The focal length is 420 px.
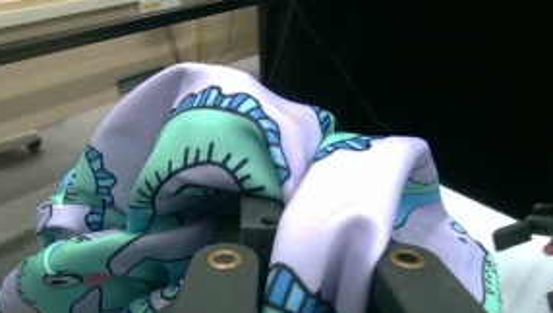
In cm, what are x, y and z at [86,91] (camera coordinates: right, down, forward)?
(-68.8, -23.4, 146.4)

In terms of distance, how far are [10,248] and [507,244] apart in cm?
143.7

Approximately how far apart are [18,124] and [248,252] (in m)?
1.533

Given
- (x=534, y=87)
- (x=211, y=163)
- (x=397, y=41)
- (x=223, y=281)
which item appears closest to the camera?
(x=223, y=281)

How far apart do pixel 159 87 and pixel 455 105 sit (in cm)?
109.8

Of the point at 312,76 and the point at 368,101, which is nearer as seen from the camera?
the point at 368,101

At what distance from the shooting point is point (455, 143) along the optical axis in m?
1.129

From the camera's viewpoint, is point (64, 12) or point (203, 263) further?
point (64, 12)

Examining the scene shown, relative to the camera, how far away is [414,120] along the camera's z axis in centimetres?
120.2

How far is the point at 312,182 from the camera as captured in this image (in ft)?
0.282

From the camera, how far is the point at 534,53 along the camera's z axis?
93.4 centimetres

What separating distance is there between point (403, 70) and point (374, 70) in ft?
0.330

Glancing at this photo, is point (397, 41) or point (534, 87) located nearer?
point (534, 87)

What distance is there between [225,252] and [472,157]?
114.8cm

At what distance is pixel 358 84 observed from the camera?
52.22 inches

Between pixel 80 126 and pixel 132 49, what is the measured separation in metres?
0.676

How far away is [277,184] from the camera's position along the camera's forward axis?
0.306ft

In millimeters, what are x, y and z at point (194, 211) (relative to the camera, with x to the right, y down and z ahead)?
(-22, 15, 109)

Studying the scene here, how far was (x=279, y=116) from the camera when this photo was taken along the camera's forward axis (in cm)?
9.9

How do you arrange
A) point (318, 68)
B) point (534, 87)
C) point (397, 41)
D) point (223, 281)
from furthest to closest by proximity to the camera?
point (318, 68)
point (397, 41)
point (534, 87)
point (223, 281)

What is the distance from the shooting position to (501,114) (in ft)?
3.344

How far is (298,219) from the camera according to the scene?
0.257 ft

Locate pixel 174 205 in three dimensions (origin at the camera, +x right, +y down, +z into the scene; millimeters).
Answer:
(-26, 12, 104)
